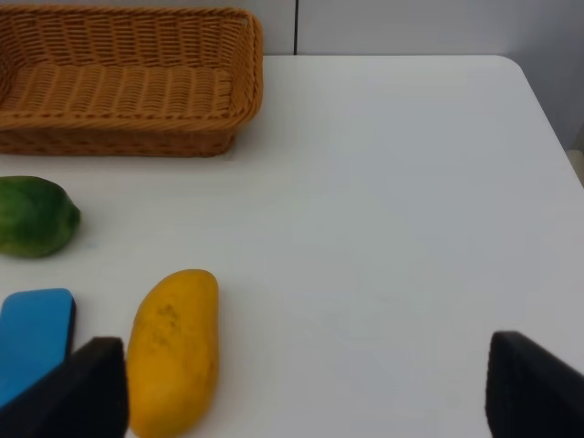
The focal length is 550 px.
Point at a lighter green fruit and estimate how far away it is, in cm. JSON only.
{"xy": [35, 215], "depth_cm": 42.1}
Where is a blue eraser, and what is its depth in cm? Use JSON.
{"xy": [31, 338], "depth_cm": 39.1}
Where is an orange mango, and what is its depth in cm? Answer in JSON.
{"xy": [173, 351], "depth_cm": 34.9}
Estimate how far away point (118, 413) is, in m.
0.113
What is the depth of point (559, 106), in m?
0.741
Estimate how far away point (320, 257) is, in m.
0.464
